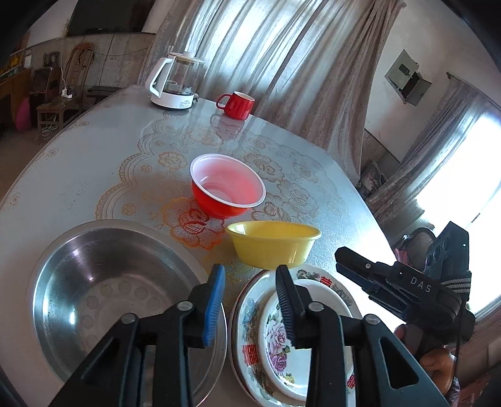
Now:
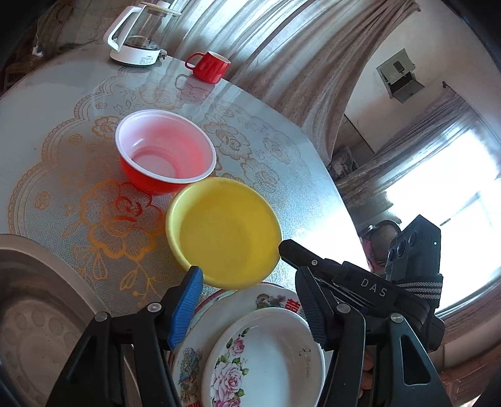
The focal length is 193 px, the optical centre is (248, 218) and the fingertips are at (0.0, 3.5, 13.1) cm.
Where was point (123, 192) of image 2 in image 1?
[194, 206]
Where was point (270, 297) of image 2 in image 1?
[307, 273]
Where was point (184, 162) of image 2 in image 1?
[239, 192]
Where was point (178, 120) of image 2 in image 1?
[231, 161]
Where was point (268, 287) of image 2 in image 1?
[306, 265]
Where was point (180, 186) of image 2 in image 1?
[237, 209]
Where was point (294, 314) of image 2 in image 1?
[327, 288]
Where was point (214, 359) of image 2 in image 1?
[266, 316]
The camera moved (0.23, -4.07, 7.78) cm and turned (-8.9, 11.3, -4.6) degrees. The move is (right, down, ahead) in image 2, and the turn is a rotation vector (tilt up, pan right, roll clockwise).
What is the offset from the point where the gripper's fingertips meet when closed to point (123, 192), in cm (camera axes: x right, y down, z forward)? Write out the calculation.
In image 1: (194, 206)
Lens distortion: too large to triangulate
Depth by eye ≈ 17.1 cm
Right of the camera ≈ -13.2 cm
Down from the camera ≈ -2.7 cm
From the fingertips = (right, down, depth) − fingertips = (-13.2, -2.7, 17.1) − (0.0, 3.5, 13.1) = (-13.2, -6.2, 4.0) cm
If I closed now, would that point be between the fingertips? no
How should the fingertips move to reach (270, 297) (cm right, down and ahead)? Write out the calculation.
In image 1: (307, 273)
Lens distortion: small
Corrected for the turn = (307, 273) rotated by (8.9, -11.3, 4.6) degrees = (263, 243)
Disparity in y = 243 − 297 = -54 px
Pixels from centre = 243 − 218 = 25 px
Depth = (focal length × move down − pixels from centre × move ahead) ÷ disparity = (193 × (-4.07) − 25 × 7.78) ÷ (-54) = (-785.51 − 194.5) ÷ (-54) = -980.01 ÷ (-54) = 18.1 cm
Right of the camera ≈ 2.1 cm
Down from the camera ≈ 8.0 cm
From the fingertips = (right, down, depth) − fingertips = (2.1, 8.0, 18.1) − (0.0, 3.5, 13.1) = (2.1, 4.5, 5.0) cm
If I closed now, would that point be between the fingertips? no
